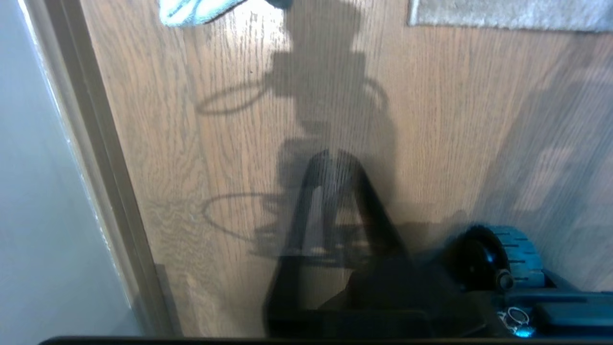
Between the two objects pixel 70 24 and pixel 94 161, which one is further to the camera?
pixel 94 161

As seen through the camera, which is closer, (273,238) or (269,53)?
(269,53)

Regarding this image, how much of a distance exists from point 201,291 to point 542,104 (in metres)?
0.661

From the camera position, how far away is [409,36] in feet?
1.309

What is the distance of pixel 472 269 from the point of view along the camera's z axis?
50.6 cm

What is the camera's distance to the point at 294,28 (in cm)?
39.1

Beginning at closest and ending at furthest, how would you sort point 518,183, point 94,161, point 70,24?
1. point 70,24
2. point 94,161
3. point 518,183

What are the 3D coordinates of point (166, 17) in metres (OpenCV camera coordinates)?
(-0.135, -0.156, 0.302)

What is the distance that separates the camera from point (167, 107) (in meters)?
0.433

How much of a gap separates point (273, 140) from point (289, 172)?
2.31 inches

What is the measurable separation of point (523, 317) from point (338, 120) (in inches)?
13.14

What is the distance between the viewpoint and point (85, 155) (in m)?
0.391

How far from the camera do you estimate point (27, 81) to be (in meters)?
0.314

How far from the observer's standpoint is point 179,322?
664mm

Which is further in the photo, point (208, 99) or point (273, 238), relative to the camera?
point (273, 238)

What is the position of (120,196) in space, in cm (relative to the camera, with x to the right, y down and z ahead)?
(-27.4, 2.7, 46.1)

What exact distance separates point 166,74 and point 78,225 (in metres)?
0.225

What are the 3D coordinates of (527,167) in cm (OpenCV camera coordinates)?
(35.5, -1.7, 50.0)

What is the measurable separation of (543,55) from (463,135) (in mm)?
139

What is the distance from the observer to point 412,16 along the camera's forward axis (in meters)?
0.384

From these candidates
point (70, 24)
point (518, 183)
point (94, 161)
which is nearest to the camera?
point (70, 24)

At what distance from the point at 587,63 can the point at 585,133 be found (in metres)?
0.111

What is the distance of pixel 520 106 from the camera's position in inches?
17.70
